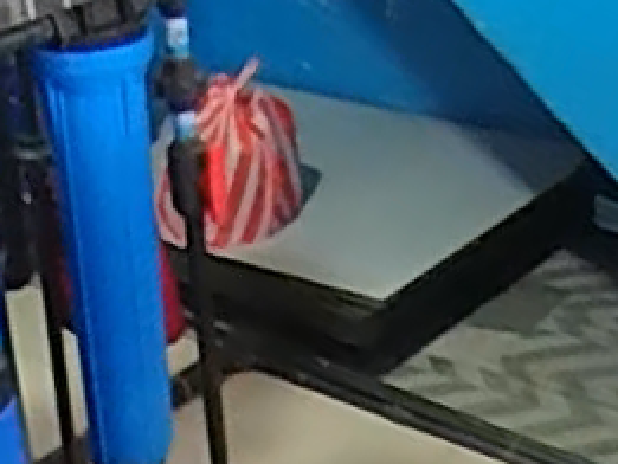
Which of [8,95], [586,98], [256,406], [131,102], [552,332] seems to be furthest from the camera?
[552,332]

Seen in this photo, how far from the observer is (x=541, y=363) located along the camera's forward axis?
253.1 centimetres

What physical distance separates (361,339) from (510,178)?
66.2 cm

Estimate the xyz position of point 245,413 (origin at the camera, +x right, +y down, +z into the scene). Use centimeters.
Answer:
(-10.9, 30.9, 234.3)

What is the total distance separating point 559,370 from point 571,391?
0.092 metres

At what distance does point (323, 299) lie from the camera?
8.024 ft

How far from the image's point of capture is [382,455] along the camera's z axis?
2265 mm

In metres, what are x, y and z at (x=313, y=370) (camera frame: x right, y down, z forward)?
(0.008, 0.245, 2.442)

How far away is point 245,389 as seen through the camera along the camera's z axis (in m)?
2.415

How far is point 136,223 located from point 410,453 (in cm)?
93.2

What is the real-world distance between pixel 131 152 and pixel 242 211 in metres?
1.169

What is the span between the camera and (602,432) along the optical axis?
231.6 cm

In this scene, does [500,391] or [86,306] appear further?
[500,391]

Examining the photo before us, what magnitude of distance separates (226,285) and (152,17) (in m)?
1.098

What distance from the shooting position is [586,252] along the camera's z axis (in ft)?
9.018

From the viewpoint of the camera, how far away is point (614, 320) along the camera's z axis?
2.613m

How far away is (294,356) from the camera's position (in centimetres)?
244.5

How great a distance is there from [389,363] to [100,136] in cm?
111.0

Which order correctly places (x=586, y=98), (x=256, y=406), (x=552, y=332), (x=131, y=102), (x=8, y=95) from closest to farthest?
(x=131, y=102), (x=8, y=95), (x=586, y=98), (x=256, y=406), (x=552, y=332)

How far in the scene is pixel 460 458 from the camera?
2.268 meters

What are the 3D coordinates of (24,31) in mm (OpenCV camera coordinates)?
(-264, -186, 1276)

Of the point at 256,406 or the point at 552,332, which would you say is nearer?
the point at 256,406

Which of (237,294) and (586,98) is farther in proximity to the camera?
(237,294)
